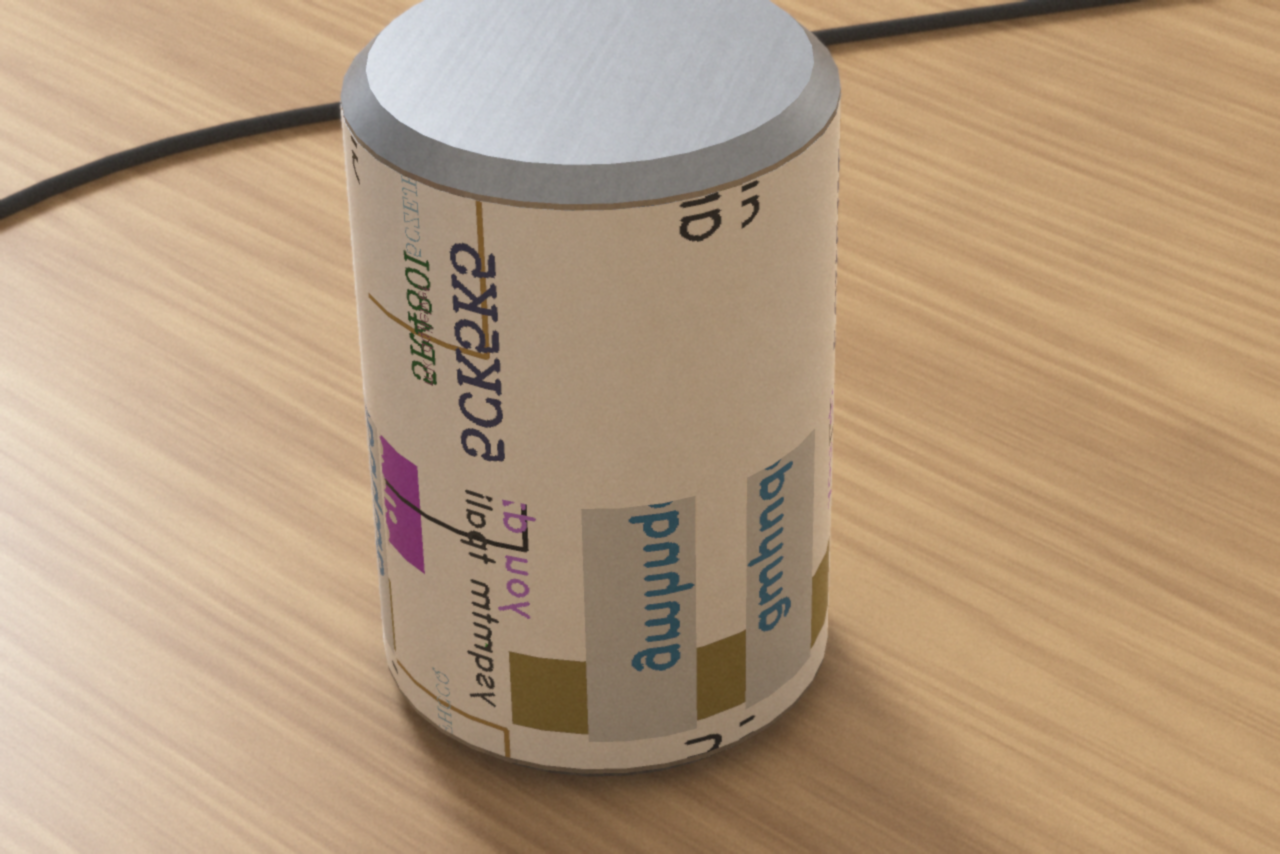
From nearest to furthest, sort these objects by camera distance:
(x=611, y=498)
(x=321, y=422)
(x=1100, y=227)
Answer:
(x=611, y=498) < (x=321, y=422) < (x=1100, y=227)

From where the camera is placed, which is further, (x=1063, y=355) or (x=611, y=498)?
(x=1063, y=355)

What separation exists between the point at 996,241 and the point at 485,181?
0.220 metres

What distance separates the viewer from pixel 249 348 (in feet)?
1.889

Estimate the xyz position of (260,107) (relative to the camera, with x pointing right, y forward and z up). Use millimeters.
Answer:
(-85, 662, 72)

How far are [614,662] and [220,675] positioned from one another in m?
0.078

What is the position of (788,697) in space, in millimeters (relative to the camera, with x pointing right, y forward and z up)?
(24, 472, -43)

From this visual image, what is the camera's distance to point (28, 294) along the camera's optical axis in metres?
0.594

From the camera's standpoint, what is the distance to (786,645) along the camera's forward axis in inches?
18.31

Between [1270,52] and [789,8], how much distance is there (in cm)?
11.3

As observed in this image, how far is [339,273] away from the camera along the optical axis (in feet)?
1.967

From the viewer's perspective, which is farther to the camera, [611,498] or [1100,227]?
[1100,227]

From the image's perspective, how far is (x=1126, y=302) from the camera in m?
0.585

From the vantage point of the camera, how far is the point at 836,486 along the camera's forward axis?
0.533 meters

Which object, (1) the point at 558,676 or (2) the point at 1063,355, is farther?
(2) the point at 1063,355

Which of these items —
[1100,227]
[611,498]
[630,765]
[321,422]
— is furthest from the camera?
[1100,227]

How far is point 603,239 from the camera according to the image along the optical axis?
408mm

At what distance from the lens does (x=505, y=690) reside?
0.456 m

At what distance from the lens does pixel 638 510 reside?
43.4cm

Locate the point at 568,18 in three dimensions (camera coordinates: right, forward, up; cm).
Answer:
(-1.1, 44.5, 6.2)

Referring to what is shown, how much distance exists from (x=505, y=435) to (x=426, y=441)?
16 mm

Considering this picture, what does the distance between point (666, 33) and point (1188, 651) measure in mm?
140

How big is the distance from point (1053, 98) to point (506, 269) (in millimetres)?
275
